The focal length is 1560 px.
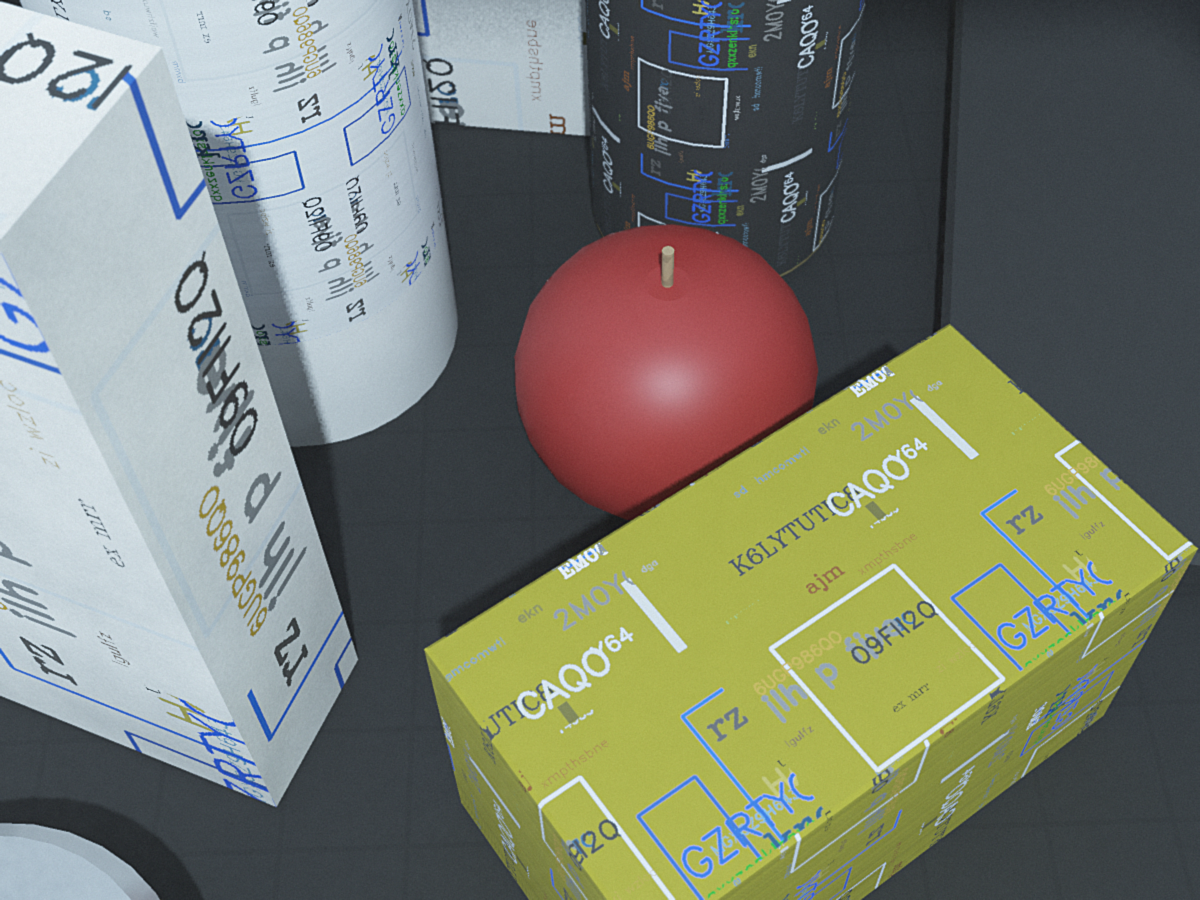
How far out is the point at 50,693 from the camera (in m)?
0.33

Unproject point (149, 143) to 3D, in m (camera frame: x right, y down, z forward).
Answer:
(-0.061, -0.041, 0.210)

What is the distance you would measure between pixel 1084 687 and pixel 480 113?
237 millimetres

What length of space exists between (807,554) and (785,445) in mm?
24

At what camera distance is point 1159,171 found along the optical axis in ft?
1.37

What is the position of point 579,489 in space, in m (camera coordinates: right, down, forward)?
(-0.005, 0.009, 0.344)

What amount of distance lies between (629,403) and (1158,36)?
0.23 m

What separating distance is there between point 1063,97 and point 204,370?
28.3 centimetres

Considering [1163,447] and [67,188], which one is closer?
[67,188]

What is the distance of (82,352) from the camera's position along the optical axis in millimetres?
211

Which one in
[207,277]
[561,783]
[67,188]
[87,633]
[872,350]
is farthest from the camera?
[872,350]

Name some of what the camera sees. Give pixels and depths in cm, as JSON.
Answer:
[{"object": "box", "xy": [809, 649], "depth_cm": 27.1}]

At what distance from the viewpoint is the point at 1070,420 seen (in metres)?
0.37

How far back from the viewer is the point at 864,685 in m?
0.27

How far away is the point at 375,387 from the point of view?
377 mm

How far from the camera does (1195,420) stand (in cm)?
37.0

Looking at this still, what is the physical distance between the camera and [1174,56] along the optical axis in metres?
0.44

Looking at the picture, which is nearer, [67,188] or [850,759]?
[67,188]
